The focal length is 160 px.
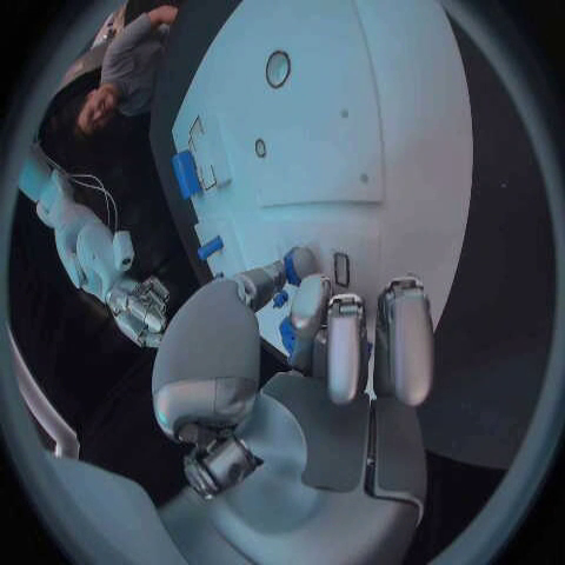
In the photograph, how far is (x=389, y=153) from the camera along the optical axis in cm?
6.6

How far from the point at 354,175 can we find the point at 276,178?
63mm

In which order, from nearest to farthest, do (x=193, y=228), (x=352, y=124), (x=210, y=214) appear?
(x=352, y=124) < (x=210, y=214) < (x=193, y=228)

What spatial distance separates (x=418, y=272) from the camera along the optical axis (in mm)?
83

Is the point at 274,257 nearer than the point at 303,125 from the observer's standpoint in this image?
No

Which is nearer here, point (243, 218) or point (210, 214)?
point (243, 218)

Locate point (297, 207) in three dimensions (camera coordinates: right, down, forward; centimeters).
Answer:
(0.9, -4.7, 12.3)

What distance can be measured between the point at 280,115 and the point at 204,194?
7.25 inches

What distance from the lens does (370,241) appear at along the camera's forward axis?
0.095 m

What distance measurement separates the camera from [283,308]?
215 mm

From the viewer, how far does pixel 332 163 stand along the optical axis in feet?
0.278

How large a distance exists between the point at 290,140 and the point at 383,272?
98 millimetres

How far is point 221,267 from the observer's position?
267 millimetres

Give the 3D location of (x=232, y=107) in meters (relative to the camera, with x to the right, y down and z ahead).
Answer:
(-0.050, -0.129, 0.109)

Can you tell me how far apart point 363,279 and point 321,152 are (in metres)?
0.076

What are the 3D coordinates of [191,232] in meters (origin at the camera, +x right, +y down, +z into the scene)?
(-0.240, -0.098, 0.354)

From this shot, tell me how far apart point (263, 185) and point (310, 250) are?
61 mm

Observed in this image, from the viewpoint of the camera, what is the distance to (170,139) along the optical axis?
221 millimetres

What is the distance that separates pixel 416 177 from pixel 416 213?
0.017 m

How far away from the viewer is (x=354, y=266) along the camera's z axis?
0.359 feet

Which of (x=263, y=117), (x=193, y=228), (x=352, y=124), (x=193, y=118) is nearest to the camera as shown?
(x=352, y=124)

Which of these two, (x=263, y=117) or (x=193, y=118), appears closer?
(x=263, y=117)

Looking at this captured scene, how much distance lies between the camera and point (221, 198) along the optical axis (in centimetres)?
18.9
